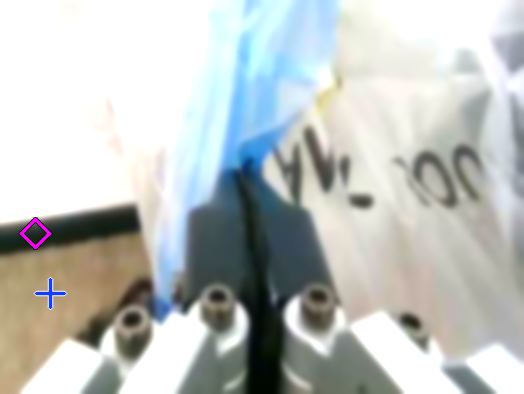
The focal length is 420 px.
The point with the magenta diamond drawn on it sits 56 cm from the camera.
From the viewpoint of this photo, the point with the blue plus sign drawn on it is 56 cm away.
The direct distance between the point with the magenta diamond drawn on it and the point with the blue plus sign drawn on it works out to 7 cm.
